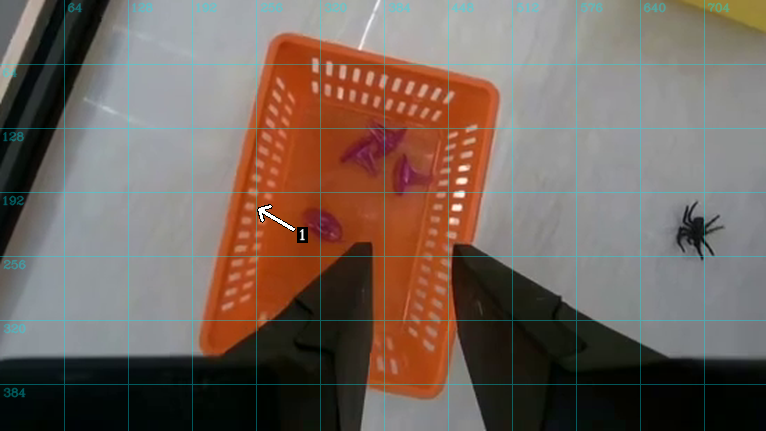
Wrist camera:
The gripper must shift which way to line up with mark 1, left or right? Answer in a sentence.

To center on mark 1, the arm must translate left.

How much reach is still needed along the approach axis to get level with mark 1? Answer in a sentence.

The approach depth from the fingertips to mark 1 is about 120 millimeters.

